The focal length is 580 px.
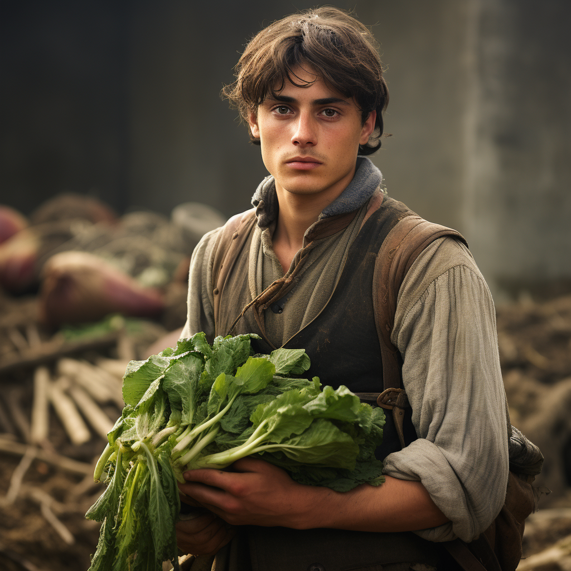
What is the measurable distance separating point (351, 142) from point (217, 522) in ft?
3.95

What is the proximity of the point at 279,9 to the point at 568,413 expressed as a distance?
7.64 meters

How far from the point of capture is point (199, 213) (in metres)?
8.70

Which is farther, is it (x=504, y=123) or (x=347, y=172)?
(x=504, y=123)

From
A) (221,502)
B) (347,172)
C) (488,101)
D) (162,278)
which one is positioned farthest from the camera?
(162,278)

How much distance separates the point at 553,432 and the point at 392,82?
463 centimetres

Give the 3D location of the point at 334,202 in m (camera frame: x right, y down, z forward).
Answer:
(0.15, -0.26, 1.81)

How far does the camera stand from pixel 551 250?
22.9 ft

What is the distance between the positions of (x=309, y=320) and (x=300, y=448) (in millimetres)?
460

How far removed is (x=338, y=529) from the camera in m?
1.62

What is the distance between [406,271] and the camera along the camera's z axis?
65.9 inches

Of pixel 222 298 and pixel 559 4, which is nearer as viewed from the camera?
pixel 222 298

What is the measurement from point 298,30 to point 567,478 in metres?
4.12

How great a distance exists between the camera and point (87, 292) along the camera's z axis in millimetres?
6980

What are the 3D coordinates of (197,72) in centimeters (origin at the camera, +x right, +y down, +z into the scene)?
(-179, -433, 1178)

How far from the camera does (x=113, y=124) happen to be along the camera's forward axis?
14.3m

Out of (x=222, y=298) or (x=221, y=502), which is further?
(x=222, y=298)

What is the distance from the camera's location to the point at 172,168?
12641 mm

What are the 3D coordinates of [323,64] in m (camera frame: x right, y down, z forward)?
(0.11, -0.66, 1.73)

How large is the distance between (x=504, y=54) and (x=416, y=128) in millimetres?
1224

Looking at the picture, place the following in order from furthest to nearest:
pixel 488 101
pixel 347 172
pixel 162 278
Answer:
pixel 162 278, pixel 488 101, pixel 347 172

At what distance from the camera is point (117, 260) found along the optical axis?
8.52 meters

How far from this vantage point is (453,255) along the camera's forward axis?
165 cm
